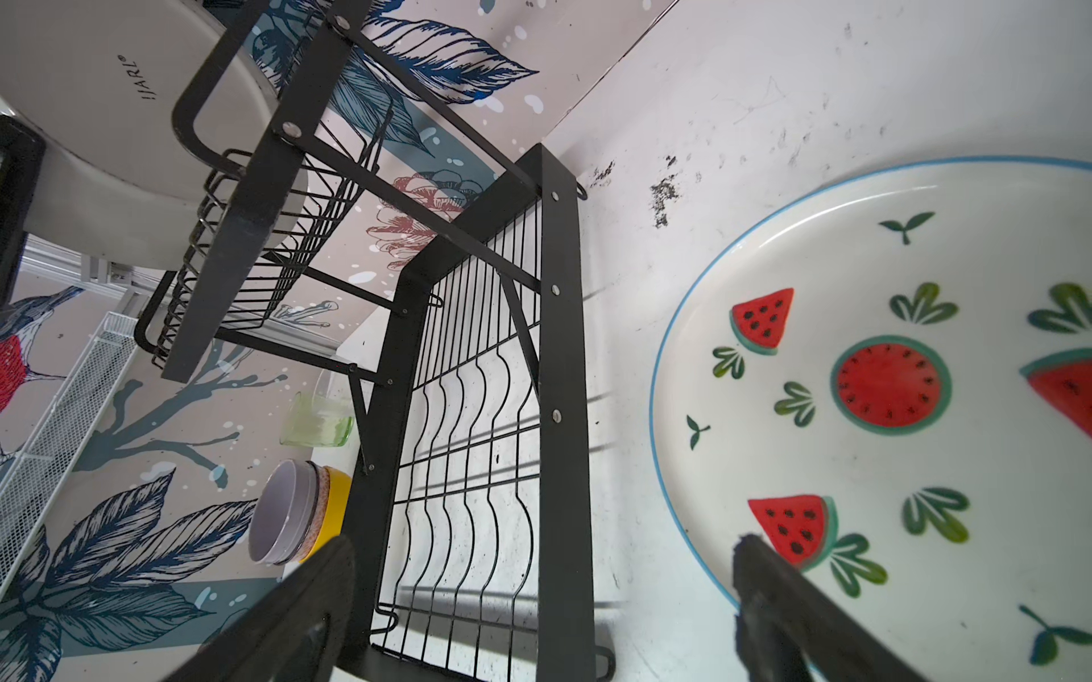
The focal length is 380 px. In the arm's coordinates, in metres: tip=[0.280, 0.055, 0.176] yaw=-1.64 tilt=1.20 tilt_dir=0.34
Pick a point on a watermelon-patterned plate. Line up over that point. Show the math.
Watermelon-patterned plate: at (870, 410)
Going straight down, the gripper lands at: (757, 570)
Offset right in the image: about 0.065 m
Offset up in the image: about 0.056 m
Image right, in the arm's axes = (cos(yaw), sin(yaw)) = (cos(-1.64), sin(-1.64)) = (-0.069, -0.998)
Image up, in the arm's axes = (-sin(yaw), cos(yaw)) = (0.998, -0.069)
Move = offset right * image right + offset up * image up = 0.065 * (-0.069, -0.998) + 0.056 * (0.998, -0.069) = (0.051, -0.069) m
Goal = tip + move = (0.280, 0.055) + (0.051, -0.069) = (0.331, -0.014) m
Length of the move = sqrt(0.051^2 + (-0.069)^2) = 0.086 m
Already lined up (within 0.02 m)? 0.086 >= 0.02, so no
